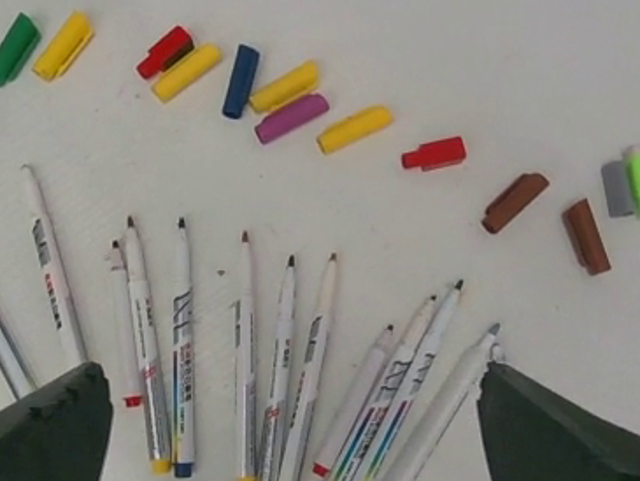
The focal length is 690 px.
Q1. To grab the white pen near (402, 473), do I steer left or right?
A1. Pretty sure it's right.

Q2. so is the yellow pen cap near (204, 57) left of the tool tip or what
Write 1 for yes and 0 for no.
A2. 1

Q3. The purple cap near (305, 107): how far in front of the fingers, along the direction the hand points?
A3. Roughly 23.5 cm ahead of the tips.

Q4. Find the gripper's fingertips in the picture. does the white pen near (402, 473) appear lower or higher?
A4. The white pen near (402, 473) is lower in the picture.

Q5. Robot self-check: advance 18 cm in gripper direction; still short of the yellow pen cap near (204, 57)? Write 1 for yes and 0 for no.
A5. 1

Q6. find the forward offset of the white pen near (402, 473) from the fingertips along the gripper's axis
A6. About 6.9 cm along the axis.

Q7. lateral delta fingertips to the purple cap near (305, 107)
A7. From here, 0.3 cm to the right.

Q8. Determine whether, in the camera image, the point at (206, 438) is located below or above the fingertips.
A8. In the camera image, the point at (206, 438) is below the fingertips.

